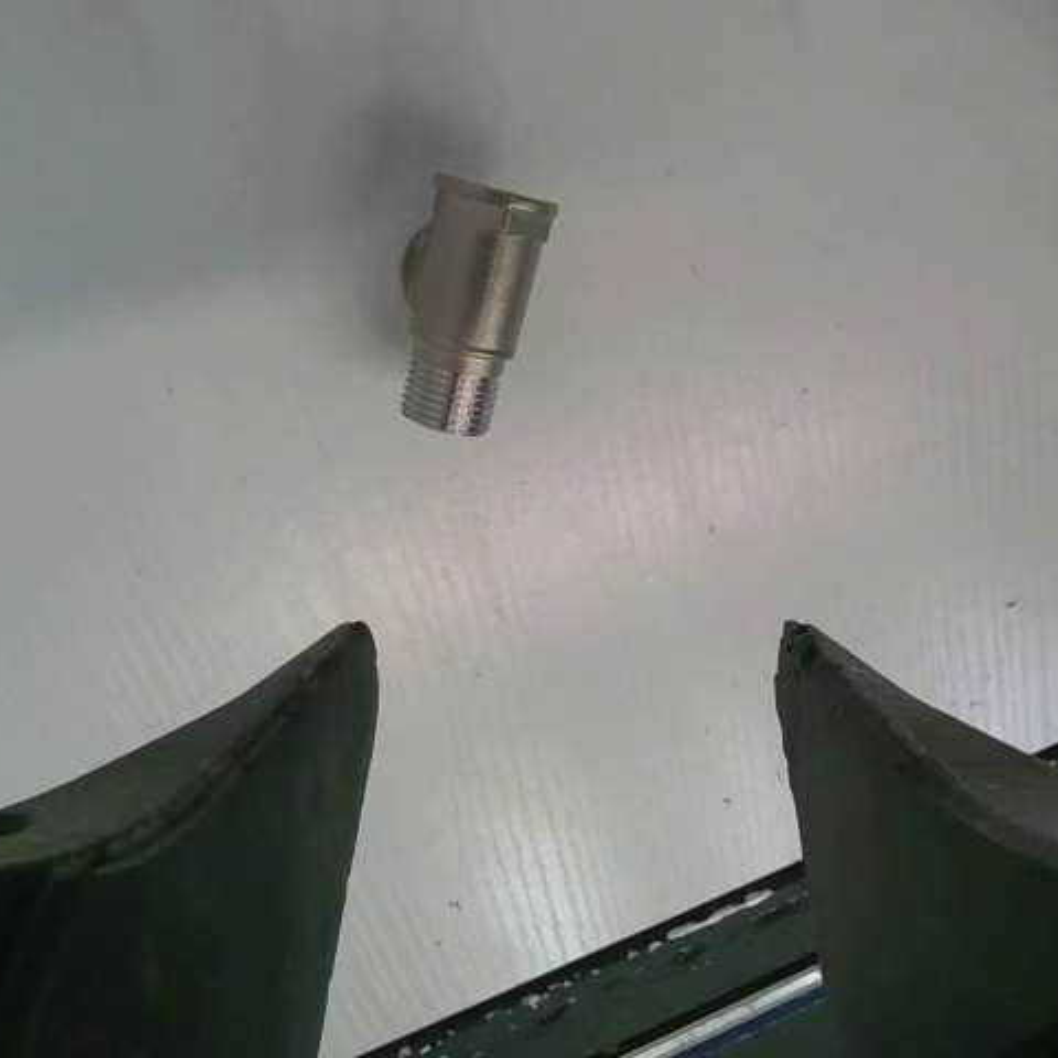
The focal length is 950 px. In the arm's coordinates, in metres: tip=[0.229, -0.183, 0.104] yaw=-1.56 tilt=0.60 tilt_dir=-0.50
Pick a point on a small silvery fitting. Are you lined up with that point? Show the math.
Small silvery fitting: pixel (468, 265)
Spot straight below the gripper: (456, 471)
Gap right in the image ≈ 0.000 m
Gap up in the image ≈ 0.052 m
Image right, in the arm's axes = (cos(yaw), sin(yaw)) = (cos(-1.56), sin(-1.56)) = (0.011, -1.000)
Image up, in the arm's axes = (-sin(yaw), cos(yaw)) = (1.000, 0.011)
Move = gap right · image right + gap up · image up = 0.000 · (0.011, -1.000) + 0.052 · (1.000, 0.011) = (0.052, 0.001) m
Target = tip + move = (0.229, -0.183) + (0.052, 0.001) = (0.281, -0.182) m
Distance to move = √(0.052² + 0.001²) = 0.052 m
Lined up (within 0.02 m)? 0.052 ≥ 0.02, so no
